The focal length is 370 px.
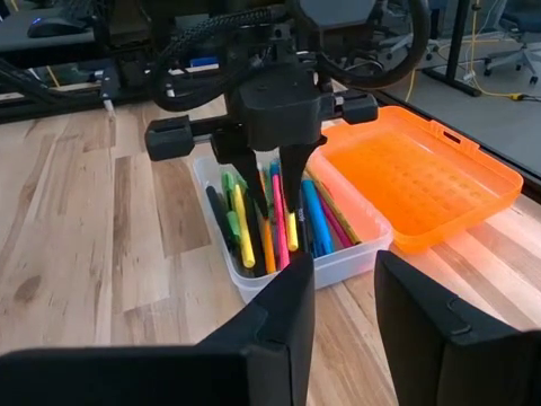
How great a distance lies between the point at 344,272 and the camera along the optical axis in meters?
0.285

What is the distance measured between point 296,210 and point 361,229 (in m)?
0.061

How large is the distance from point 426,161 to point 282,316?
379mm

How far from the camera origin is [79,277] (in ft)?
1.080

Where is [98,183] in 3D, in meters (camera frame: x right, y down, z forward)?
(-0.206, -0.024, 0.462)

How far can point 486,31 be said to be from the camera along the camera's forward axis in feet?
11.226

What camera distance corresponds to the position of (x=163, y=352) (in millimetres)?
35

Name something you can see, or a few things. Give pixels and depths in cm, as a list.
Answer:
- school supplies (268, 248): 31.1 cm
- orange lid (419, 185): 37.0 cm

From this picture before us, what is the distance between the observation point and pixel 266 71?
0.802ft

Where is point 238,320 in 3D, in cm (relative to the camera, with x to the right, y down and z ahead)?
(-0.6, 2.1, 6.5)

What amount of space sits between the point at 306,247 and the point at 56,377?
280 mm

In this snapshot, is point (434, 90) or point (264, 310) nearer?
point (264, 310)

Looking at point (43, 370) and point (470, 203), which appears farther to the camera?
point (470, 203)

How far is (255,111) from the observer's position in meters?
0.216

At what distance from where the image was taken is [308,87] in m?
0.227

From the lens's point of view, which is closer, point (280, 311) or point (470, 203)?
point (280, 311)

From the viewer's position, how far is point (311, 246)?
31.4 cm

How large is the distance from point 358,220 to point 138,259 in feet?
0.668
